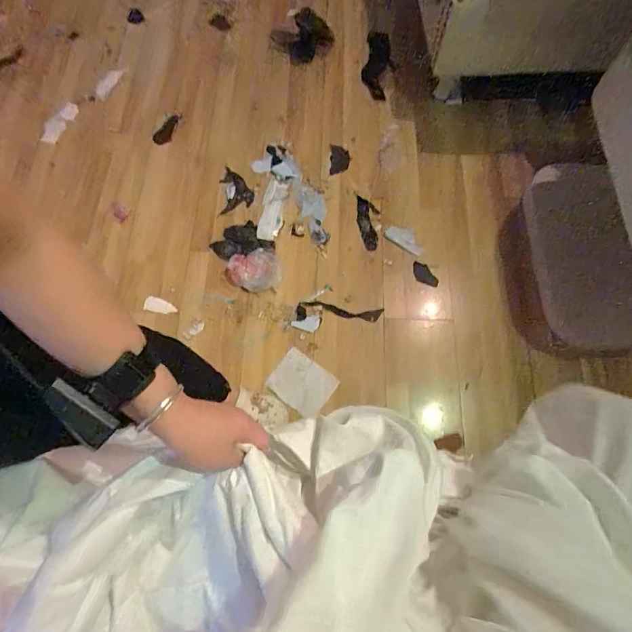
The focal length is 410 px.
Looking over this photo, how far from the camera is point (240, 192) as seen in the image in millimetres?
1289

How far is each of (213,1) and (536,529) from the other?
1.670 metres

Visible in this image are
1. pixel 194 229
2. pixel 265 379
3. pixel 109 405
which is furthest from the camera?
pixel 194 229

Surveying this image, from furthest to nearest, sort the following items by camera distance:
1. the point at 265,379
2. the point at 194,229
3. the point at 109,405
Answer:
the point at 194,229
the point at 265,379
the point at 109,405

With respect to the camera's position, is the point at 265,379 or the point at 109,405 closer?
the point at 109,405

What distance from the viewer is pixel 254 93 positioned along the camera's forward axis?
1271mm

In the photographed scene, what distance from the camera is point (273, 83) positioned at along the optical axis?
3.994 feet

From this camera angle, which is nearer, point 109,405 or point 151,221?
point 109,405

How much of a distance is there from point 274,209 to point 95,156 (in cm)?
61.7

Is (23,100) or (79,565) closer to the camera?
(79,565)

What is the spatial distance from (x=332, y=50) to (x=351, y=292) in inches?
27.00

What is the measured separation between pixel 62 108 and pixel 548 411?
159.7 centimetres

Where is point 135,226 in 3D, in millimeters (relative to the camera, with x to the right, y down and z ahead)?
(-581, -289, 1310)

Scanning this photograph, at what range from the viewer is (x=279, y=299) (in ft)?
4.003

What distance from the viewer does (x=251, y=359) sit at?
1.186 metres

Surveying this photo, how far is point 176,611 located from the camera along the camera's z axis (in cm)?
44.7

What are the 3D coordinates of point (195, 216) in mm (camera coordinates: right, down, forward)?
(-386, -319, 1308)

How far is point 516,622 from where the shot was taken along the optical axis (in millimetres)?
333

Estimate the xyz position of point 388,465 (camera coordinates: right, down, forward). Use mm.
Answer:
(75, 154, 419)

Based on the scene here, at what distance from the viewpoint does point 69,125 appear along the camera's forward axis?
1318 mm

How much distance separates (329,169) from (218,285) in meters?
0.562

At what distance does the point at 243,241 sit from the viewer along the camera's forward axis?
4.187 ft

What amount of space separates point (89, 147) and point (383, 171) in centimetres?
98.2
